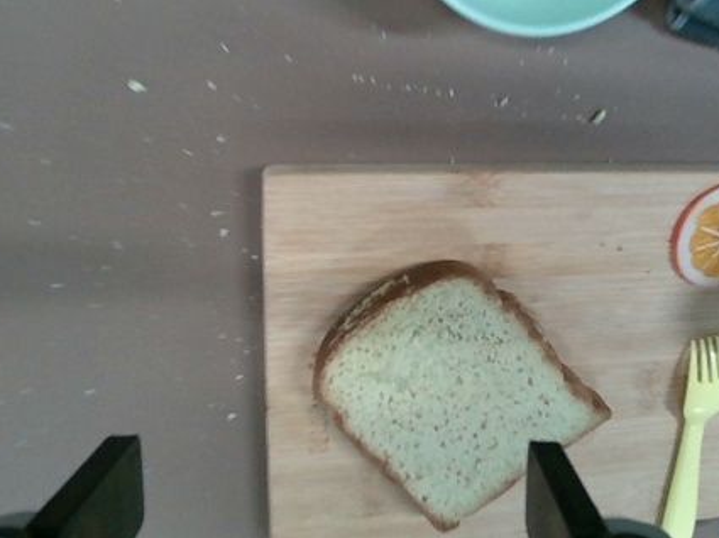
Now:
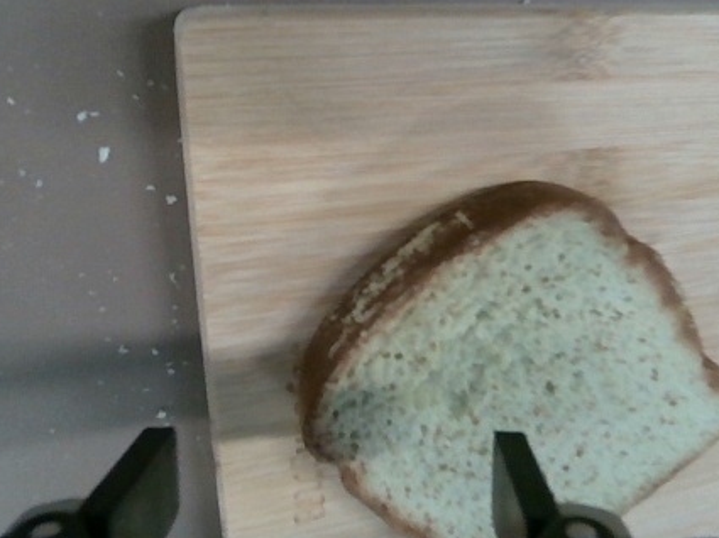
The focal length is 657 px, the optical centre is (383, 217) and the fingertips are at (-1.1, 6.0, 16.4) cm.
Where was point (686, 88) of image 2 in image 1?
[546, 213]
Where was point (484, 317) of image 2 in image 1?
[417, 334]
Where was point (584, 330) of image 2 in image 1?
[479, 348]
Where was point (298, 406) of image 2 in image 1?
[313, 377]
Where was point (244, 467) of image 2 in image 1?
[282, 411]
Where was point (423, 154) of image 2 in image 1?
[387, 243]
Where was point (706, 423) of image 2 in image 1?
[573, 420]
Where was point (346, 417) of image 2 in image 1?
[336, 382]
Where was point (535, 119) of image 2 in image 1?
[452, 227]
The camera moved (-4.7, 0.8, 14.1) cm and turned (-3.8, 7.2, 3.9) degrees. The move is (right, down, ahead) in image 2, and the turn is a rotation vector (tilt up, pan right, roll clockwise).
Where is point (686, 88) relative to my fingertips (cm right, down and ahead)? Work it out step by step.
Same point in image 1: (546, 213)
Lens distortion: small
With the camera's turn undone = (546, 213) rotated by (3.8, -7.2, -3.9) degrees = (459, 162)
Shift in x = 459 - 686 = -227 px
Pixels from centre = 459 - 383 = 76 px
Depth = (focal length * move right - pixels from centre * move ahead) / shift = (657 * (-4.7) - 76 * 14.1) / (-227) = (-3087.9 - 1071.6) / (-227) = -4159.5 / (-227) = 18.3 cm
Right of the camera = (x - centre x) * depth / focal length = (686 - 383) * 18.3 / 657 = 8.4 cm
Down from the camera = (y - centre y) * depth / focal length = (88 - 217) * 18.3 / 657 = -3.6 cm
Offset = (right, down, depth) - fingertips = (8.4, -3.6, 18.3) - (-1.1, 6.0, 16.4) = (9.5, -9.6, 1.9) cm
Would the fingertips close on that exact spot? no
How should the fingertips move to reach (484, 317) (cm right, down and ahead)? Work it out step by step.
Same point in image 1: (417, 334)
Lens distortion: small
With the camera's turn undone = (417, 334) rotated by (3.8, -7.2, -3.9) degrees = (341, 290)
Shift in x = 341 - 484 = -143 px
Pixels from centre = 341 - 383 = -42 px
Depth = (focal length * move right - pixels from centre * move ahead) / shift = (657 * (-4.7) - (-42) * 14.1) / (-143) = (-3087.9 - (-592.2)) / (-143) = -2495.7 / (-143) = 17.5 cm
Right of the camera = (x - centre x) * depth / focal length = (484 - 383) * 17.5 / 657 = 2.7 cm
Down from the camera = (y - centre y) * depth / focal length = (317 - 217) * 17.5 / 657 = 2.7 cm
Offset = (right, down, depth) - fingertips = (2.7, 2.7, 17.5) - (-1.1, 6.0, 16.4) = (3.8, -3.3, 1.1) cm
Would the fingertips close on that exact spot? no
